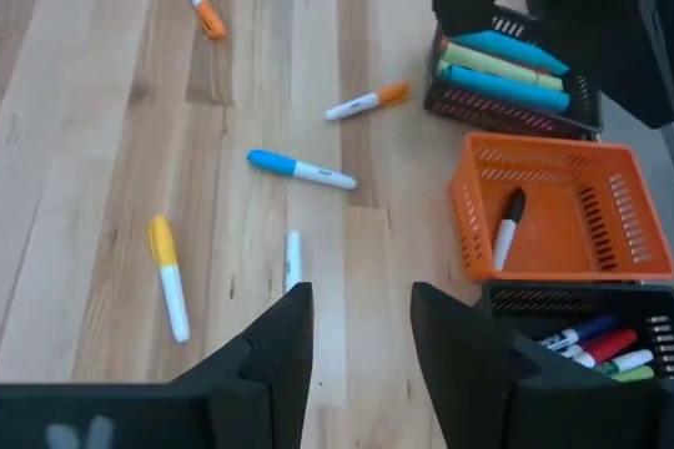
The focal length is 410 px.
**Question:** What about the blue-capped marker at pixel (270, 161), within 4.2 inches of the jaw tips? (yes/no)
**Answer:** No.

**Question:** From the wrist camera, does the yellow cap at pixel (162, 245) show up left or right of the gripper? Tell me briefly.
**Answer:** I'd say left.

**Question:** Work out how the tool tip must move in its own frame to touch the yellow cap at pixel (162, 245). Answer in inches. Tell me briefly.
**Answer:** Move 4.8 inches left, 2.1 inches down and 6.3 inches forward.

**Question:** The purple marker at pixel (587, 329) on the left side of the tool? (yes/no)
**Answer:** No.

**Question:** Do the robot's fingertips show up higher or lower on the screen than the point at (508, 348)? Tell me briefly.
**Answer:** In the image, the robot's fingertips appear higher than the point at (508, 348).

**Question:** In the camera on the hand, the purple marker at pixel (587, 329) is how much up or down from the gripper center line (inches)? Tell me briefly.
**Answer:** Should be 4.9 inches down.

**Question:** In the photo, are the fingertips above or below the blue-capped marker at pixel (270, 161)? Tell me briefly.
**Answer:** The fingertips appear below the blue-capped marker at pixel (270, 161) in the photo.

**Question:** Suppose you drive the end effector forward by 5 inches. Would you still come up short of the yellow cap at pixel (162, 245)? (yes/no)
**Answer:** Yes.

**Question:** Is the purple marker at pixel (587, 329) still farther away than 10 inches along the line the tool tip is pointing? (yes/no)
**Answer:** No.

